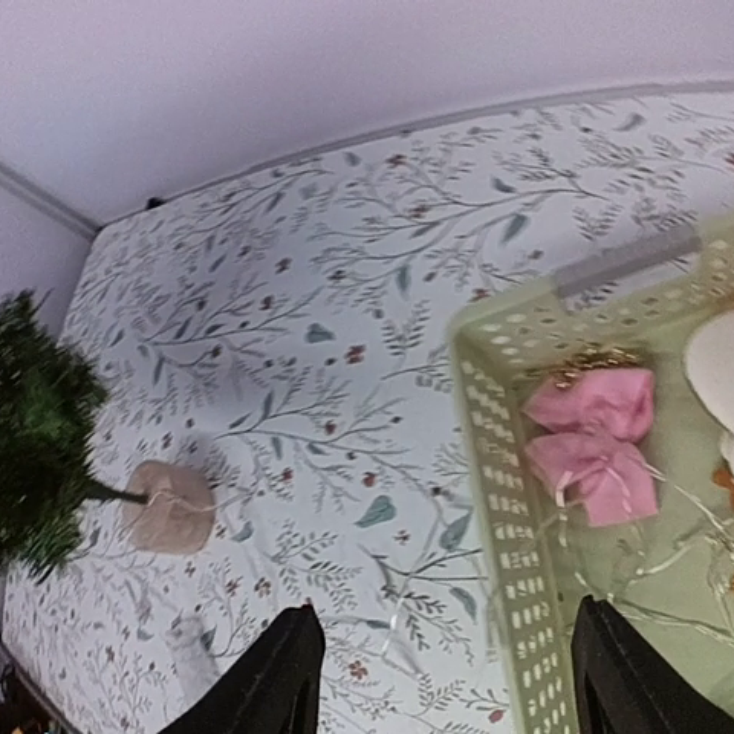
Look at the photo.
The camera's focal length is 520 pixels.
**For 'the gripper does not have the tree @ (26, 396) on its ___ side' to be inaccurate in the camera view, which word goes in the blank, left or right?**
left

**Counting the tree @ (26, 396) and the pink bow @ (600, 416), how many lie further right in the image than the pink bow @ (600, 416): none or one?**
none

